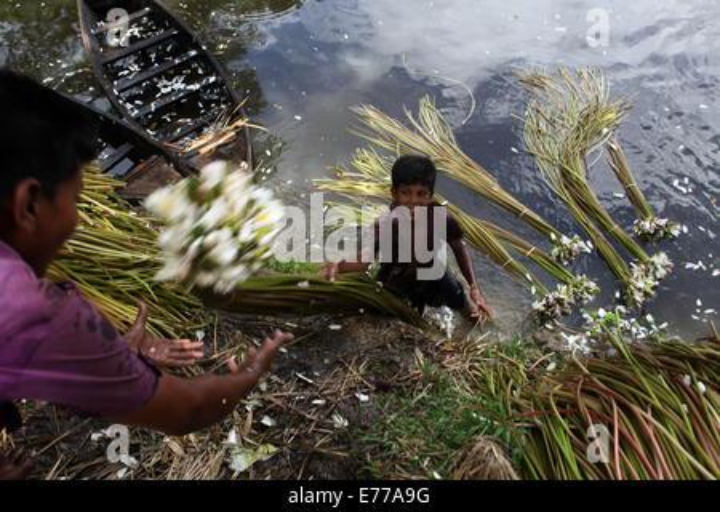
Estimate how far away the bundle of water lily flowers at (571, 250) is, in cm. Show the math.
Endpoints: (580, 238), (560, 263)
Physical span ~ 25.0 cm
Span in the image = sqrt((580 - 560)**2 + (263 - 238)**2) = 32 px
Focal length ~ 440 px
Distance from the camera = focal length * physical span / span in the image = 440 * 25.0 / 32 = 343.8 cm
